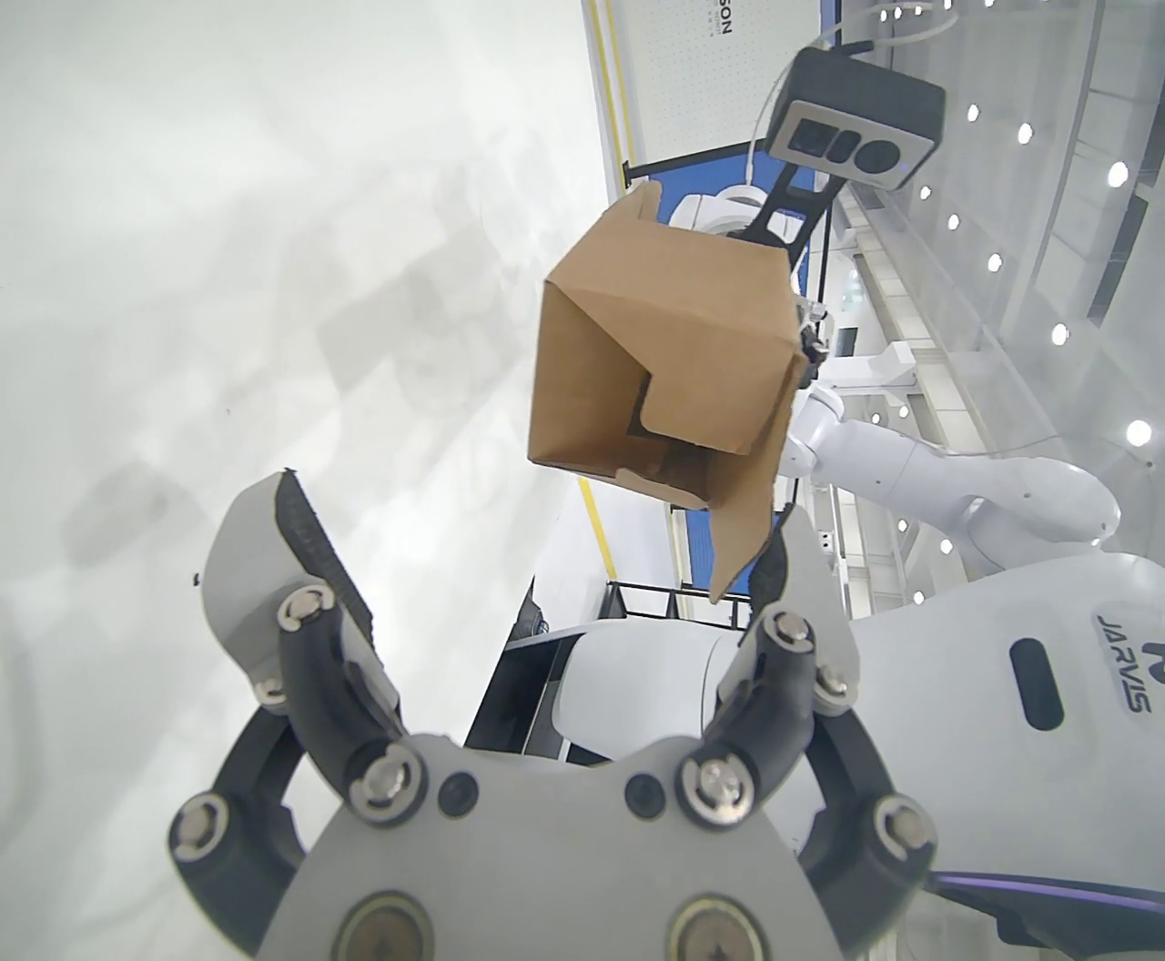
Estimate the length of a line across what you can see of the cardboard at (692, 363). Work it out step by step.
True size ≈ 11.7 cm
Edge pixels: (603, 480), (779, 249)
Apparent size = √((779 - 603)² + (480 - 249)²) = 290 px
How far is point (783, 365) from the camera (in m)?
0.13
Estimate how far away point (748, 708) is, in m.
0.07
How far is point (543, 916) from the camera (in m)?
0.04
